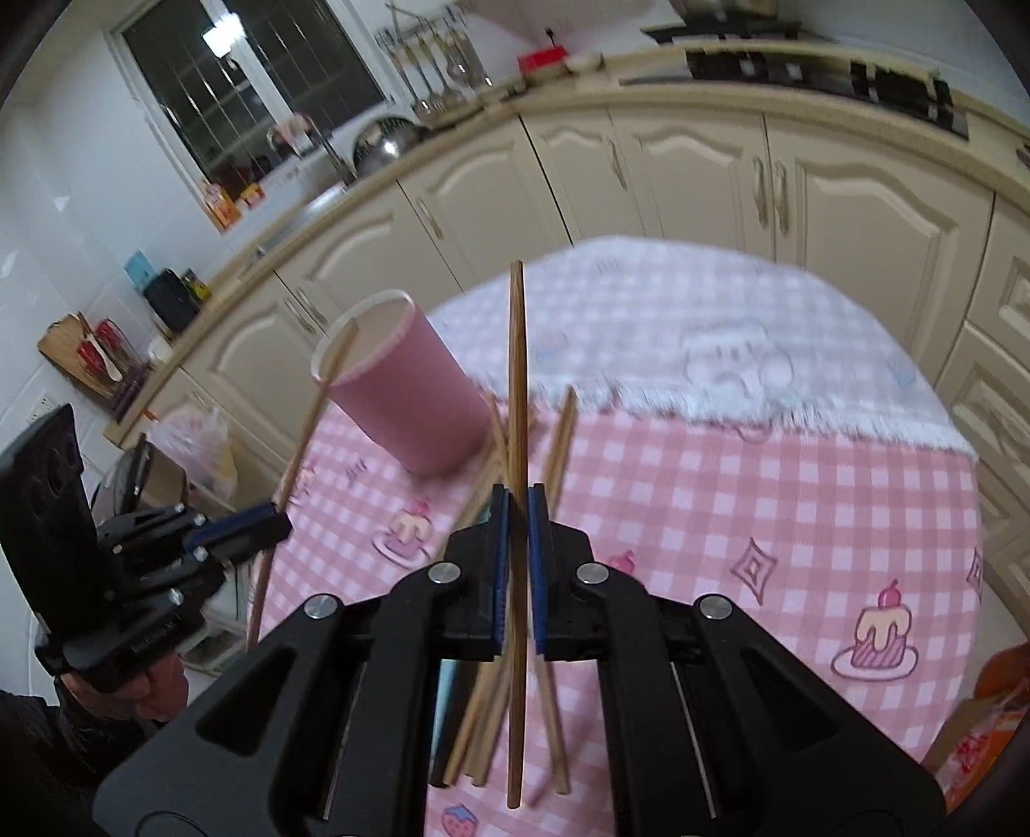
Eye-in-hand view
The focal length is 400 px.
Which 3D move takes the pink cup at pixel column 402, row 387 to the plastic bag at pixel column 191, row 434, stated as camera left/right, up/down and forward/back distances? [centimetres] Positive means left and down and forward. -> [+90.4, +11.8, +65.6]
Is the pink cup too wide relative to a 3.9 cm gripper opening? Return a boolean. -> true
